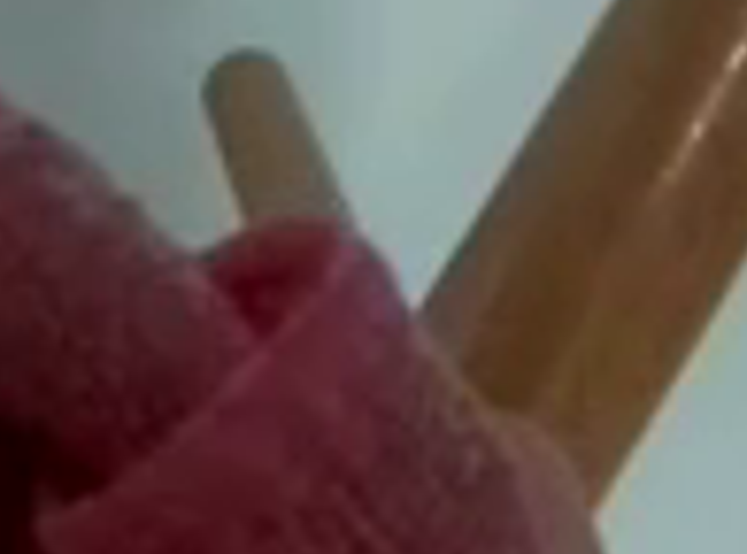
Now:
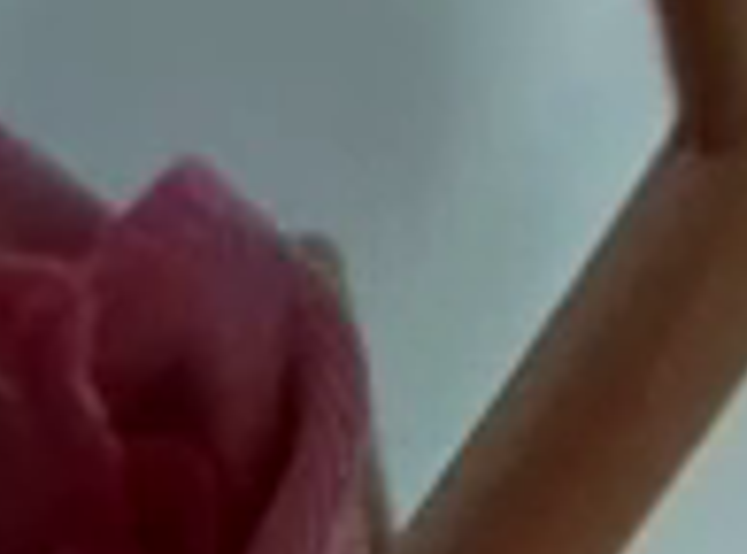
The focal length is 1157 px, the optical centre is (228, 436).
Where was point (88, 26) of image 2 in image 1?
out of view
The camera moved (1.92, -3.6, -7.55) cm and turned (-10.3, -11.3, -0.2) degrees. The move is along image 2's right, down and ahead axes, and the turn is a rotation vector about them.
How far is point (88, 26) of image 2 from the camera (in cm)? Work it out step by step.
Same point in image 1: out of view, so can't triangulate
Depth ≈ 36.0 cm
